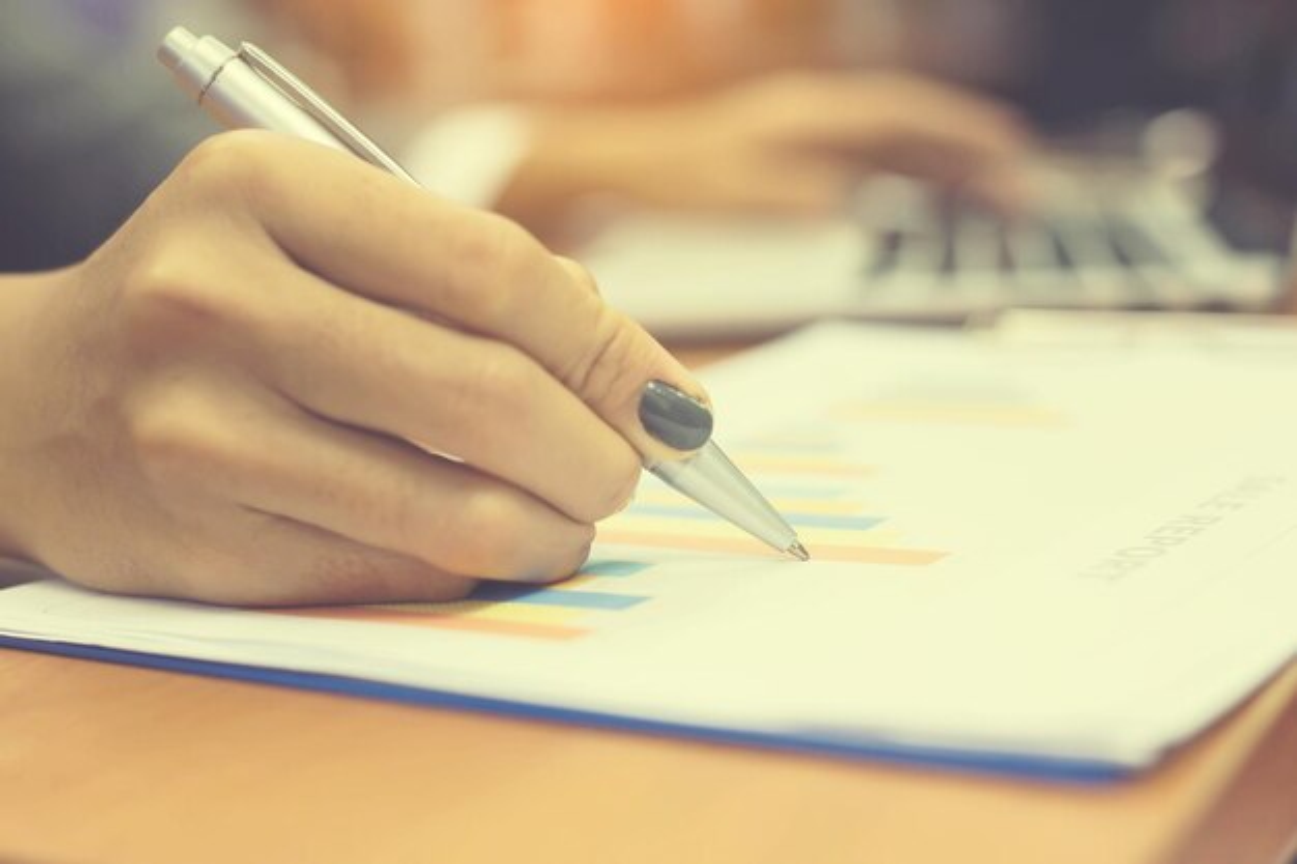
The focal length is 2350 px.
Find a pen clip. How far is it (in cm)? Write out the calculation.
Position in the image: (320, 110)
Edges: (239, 46), (417, 185)
Span in the image = √((417 − 239)² + (185 − 46)²) = 226 px
Real span ≈ 3.5 cm
Distance from the camera = focal length × real span / span in the image = 2350 × 3.5 / 226 = 36.4 cm
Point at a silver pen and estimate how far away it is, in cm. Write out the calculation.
Position in the image: (320, 121)
Edges: (177, 27), (804, 556)
Span in the image = √((804 − 177)² + (556 − 27)²) = 820 px
Real span ≈ 12.6 cm
Distance from the camera = focal length × real span / span in the image = 2350 × 12.6 / 820 = 36.1 cm
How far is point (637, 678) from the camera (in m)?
0.300
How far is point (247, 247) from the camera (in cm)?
34.0
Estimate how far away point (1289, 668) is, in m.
0.301
